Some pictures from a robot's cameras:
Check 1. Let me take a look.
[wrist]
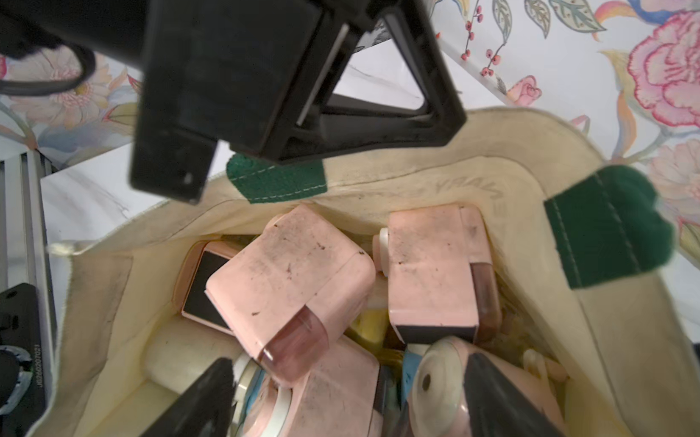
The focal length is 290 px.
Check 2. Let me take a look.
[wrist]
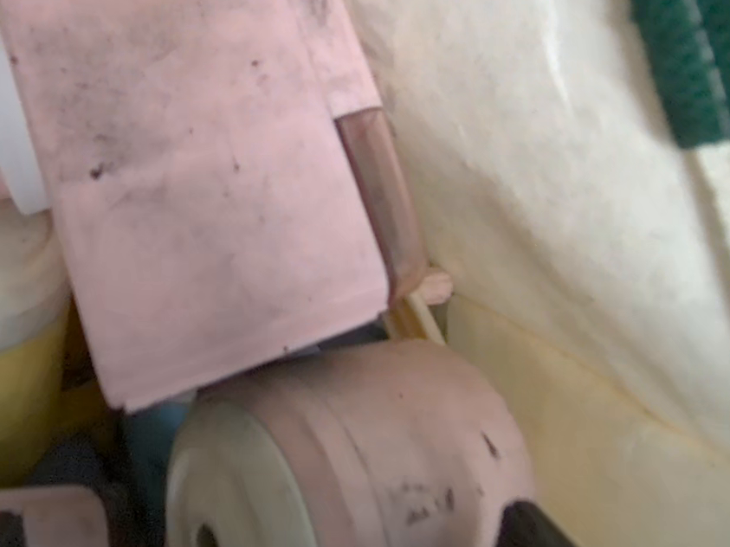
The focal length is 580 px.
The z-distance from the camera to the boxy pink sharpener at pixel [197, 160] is 95 mm.
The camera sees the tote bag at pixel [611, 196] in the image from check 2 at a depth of 106 mm.
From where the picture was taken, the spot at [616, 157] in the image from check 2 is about 102 mm away.
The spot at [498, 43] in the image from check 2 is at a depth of 105 mm.
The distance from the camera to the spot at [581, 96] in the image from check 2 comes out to 100 mm.
